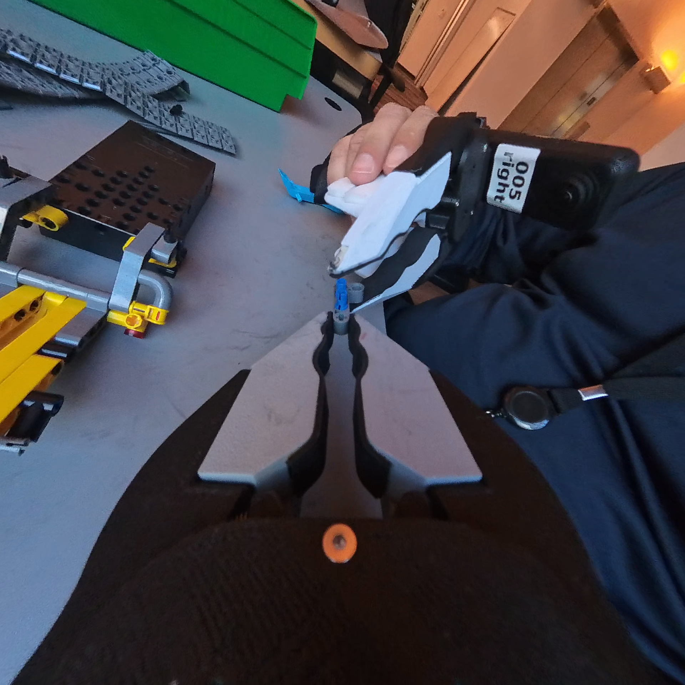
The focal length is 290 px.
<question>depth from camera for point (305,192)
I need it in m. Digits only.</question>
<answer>0.291</answer>
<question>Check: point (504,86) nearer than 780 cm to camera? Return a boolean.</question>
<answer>true</answer>
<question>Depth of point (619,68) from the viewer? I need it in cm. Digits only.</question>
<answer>401.7</answer>
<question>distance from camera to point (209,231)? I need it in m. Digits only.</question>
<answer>0.213</answer>
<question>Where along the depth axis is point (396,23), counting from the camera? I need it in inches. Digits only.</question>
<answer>64.3</answer>
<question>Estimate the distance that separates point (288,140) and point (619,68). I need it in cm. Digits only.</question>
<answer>646.1</answer>
